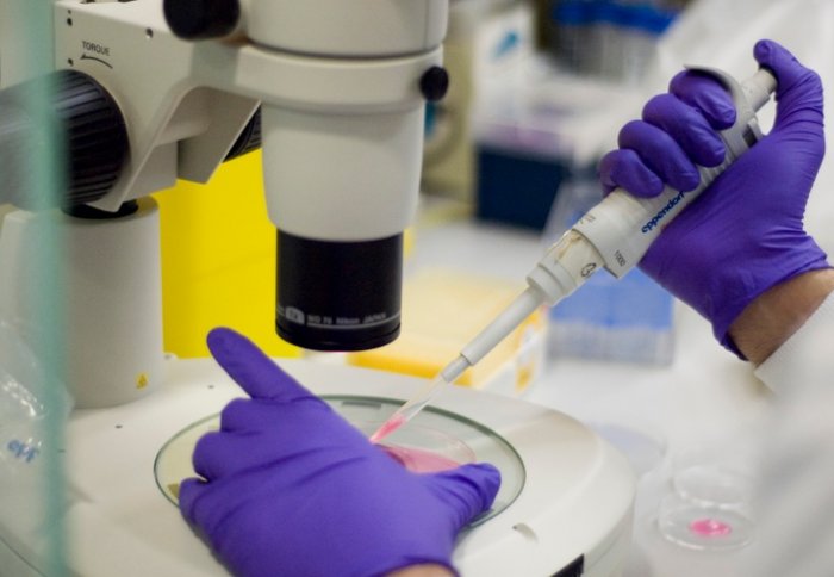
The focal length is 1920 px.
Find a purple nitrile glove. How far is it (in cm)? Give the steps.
Pixel: (738, 200)
Opposite edges: (716, 336), (757, 43)
Span in pixels = √((757 − 716)² + (336 − 43)²) = 296 px
Real span ≈ 15.4 cm
Distance = focal length × real span ÷ span in pixels = 1920 × 15.4 ÷ 296 = 99.9 cm
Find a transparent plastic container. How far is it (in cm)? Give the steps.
Pixel: (710, 500)
Opposite edges: (689, 547), (734, 450)
Span in pixels = √((734 − 689)² + (547 − 450)²) = 107 px
Real span ≈ 6.0 cm
Distance = focal length × real span ÷ span in pixels = 1920 × 6.0 ÷ 107 = 107.7 cm
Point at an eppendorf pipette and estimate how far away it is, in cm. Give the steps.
Pixel: (599, 242)
Opposite edges: (371, 439), (775, 88)
Span in pixels = √((775 − 371)² + (439 − 88)²) = 535 px
Real span ≈ 26.2 cm
Distance = focal length × real span ÷ span in pixels = 1920 × 26.2 ÷ 535 = 94.0 cm
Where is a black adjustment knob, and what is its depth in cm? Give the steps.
Pixel: (89, 136)
Opposite edges: (79, 72), (98, 198)
Span in pixels = √((98 − 79)² + (198 − 72)²) = 127 px
Real span ≈ 5.8 cm
Distance = focal length × real span ÷ span in pixels = 1920 × 5.8 ÷ 127 = 87.7 cm
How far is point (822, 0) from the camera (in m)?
1.380
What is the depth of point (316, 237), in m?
0.844
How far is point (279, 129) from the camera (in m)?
0.836
